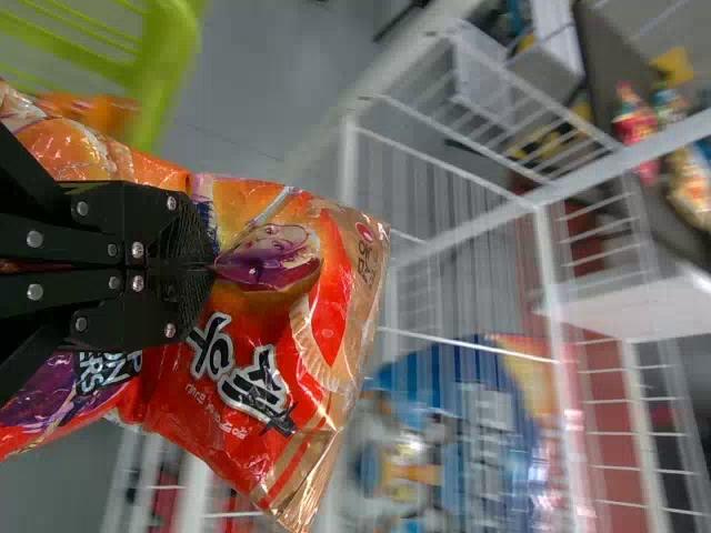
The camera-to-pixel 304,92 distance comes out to 5ft.
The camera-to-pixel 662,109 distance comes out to 4ft.
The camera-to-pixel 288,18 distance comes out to 6ft.
